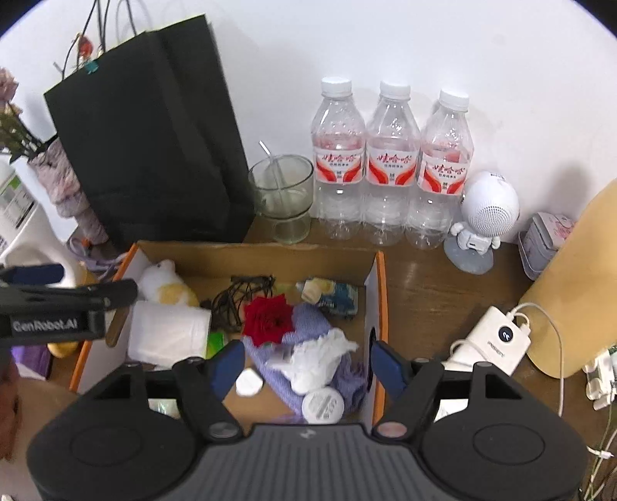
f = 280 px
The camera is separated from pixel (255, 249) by 13 in.
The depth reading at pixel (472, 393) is 3 in.
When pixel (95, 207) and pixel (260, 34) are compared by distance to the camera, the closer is pixel (260, 34).
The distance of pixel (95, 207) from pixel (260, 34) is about 14 in.
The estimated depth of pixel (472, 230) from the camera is 13 in.
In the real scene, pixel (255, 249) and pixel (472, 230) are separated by 11 in, point to point.
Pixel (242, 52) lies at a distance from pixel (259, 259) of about 10 in.
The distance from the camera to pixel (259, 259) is 13 in.
